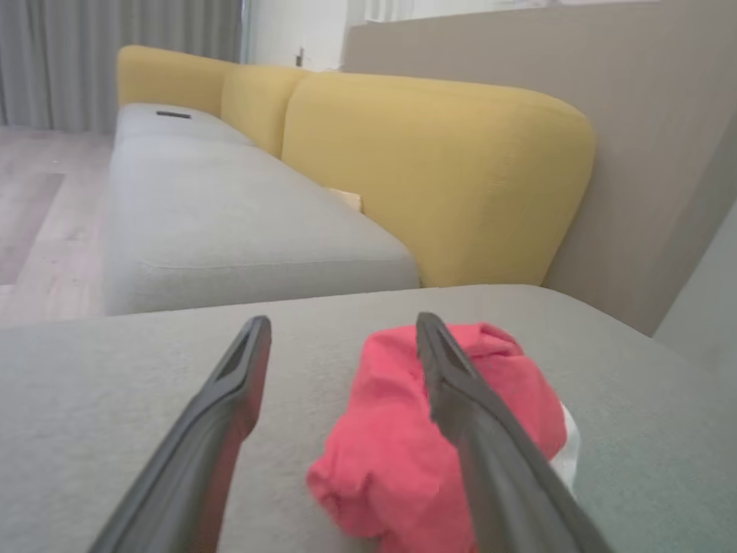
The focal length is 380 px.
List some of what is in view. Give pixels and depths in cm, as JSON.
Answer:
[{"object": "garment", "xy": [387, 430], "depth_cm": 17.4}]

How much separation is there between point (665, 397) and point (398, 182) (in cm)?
66.7

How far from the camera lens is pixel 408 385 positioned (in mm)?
190

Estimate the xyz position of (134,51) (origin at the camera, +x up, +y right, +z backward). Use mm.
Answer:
(1424, -1473, -2268)

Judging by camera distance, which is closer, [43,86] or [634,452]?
[634,452]

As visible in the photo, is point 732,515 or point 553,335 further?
point 553,335

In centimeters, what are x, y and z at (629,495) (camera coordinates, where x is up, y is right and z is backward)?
(-16.0, 19.1, -27.3)

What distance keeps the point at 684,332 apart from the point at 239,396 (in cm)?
117.1

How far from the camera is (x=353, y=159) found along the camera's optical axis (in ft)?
3.580

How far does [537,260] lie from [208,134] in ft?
4.307

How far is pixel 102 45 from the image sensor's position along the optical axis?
272.5cm

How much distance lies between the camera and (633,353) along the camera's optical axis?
49.4 cm

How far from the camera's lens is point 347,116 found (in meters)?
1.123

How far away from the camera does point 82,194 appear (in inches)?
63.38

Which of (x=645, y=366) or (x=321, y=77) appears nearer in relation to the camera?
(x=645, y=366)

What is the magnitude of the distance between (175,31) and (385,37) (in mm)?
2424

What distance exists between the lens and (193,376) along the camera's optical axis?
0.910 feet

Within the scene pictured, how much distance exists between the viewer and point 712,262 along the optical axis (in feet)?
2.914
